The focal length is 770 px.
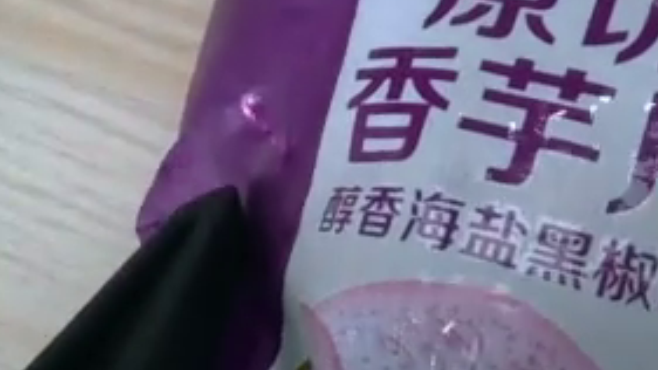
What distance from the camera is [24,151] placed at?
0.190 m

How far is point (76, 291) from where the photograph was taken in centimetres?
17.5

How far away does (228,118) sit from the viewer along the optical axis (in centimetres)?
12.2

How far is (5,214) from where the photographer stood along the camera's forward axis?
185 millimetres

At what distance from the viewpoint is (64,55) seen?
19.7cm

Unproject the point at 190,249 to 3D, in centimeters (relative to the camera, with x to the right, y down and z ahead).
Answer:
(-1.7, 0.9, 10.7)

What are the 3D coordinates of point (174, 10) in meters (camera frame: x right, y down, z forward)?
(-0.034, -0.040, 0.196)

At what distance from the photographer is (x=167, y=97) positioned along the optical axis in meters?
0.188

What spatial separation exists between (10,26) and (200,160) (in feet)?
0.329

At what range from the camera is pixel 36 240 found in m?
0.181

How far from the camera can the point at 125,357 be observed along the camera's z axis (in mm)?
92

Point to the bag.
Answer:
[544, 183]
